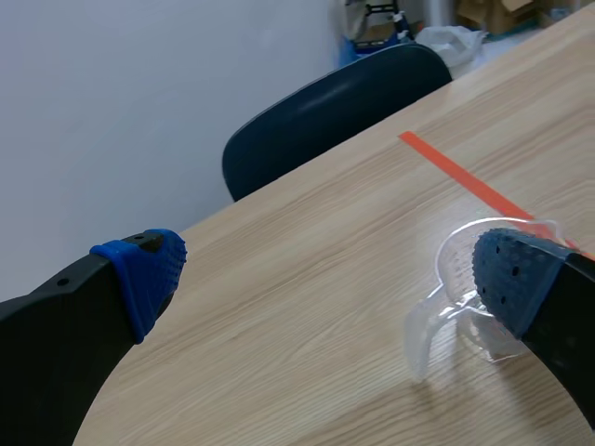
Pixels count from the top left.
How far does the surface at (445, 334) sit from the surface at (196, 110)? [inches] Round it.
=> 33 in
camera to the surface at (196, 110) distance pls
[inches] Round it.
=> 37 in
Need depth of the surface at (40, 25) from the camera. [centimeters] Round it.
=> 63 cm
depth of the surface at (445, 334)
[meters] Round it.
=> 0.34 m
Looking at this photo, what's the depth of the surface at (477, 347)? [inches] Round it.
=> 13 in
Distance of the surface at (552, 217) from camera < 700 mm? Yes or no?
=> Yes
